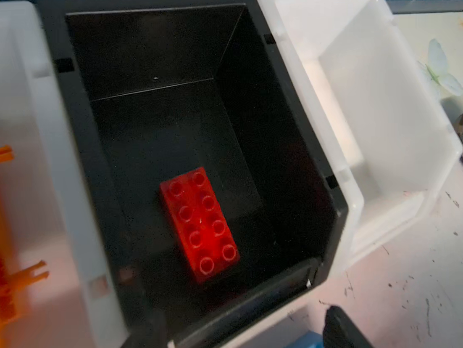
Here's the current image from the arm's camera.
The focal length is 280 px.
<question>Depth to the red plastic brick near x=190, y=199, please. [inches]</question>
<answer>About 7.3 in</answer>
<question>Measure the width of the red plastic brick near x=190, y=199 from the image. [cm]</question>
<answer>About 3.0 cm</answer>
